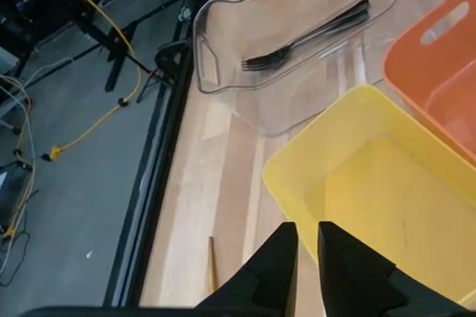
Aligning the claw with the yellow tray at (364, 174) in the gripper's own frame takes 7.9 cm right and 6.3 cm down.
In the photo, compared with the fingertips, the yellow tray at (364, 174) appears higher.
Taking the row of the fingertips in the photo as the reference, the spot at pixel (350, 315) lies below it.
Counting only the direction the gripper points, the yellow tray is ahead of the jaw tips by 23.0 cm.
